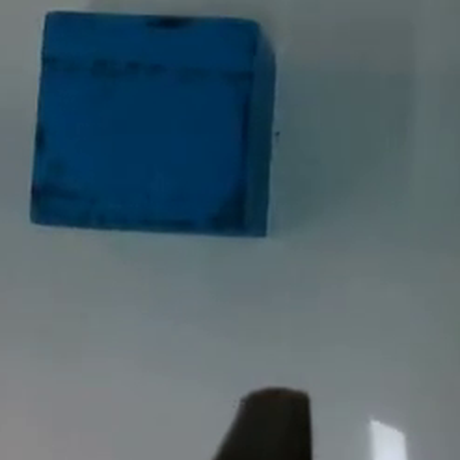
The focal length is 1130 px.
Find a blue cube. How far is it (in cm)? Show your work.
Pixel: (157, 105)
Opposite edges: (148, 229), (159, 17)
Size in the image = sqrt((159 - 148)^2 + (229 - 17)^2) = 212 px
True size: about 4.9 cm
Distance = focal length * true size / size in the image = 1130 * 4.9 / 212 = 26.1 cm
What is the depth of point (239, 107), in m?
0.26
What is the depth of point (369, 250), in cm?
30.3
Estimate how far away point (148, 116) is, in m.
0.26
